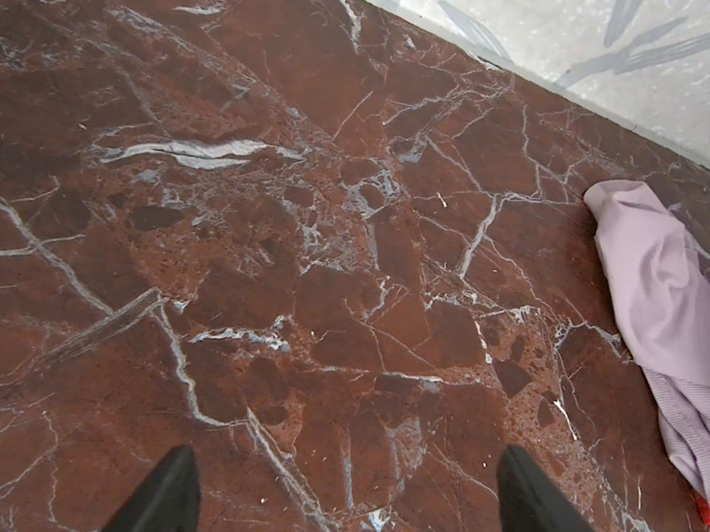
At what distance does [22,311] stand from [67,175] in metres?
0.073

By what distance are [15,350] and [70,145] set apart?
10.9 cm

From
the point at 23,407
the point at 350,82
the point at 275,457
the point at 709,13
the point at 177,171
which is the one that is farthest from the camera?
the point at 709,13

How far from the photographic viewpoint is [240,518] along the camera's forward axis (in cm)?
24.7

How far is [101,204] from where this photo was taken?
0.260 metres

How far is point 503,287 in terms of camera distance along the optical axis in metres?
0.351

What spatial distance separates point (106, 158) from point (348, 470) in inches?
8.67

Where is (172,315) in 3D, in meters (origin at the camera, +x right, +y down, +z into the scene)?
(-0.101, 0.025, 0.260)

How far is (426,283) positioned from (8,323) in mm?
242

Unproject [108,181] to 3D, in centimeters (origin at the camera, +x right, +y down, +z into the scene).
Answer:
(-14.4, -4.7, 26.5)

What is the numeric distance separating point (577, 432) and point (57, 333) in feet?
1.092

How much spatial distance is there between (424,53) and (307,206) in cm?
18.5

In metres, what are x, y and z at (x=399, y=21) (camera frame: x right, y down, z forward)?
(0.040, -0.205, 0.391)

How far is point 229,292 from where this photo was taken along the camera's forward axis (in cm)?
27.4

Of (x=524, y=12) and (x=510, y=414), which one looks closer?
(x=510, y=414)

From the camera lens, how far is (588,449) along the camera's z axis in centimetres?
33.9

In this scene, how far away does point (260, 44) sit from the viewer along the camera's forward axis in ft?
1.082

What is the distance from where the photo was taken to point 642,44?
42.4 centimetres

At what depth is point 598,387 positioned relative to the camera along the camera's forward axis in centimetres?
35.8

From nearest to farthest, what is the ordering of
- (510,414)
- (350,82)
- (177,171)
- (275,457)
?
(275,457), (177,171), (510,414), (350,82)

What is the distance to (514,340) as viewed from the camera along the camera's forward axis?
0.341 meters

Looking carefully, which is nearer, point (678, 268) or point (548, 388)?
point (548, 388)

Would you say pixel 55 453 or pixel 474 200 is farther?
pixel 474 200
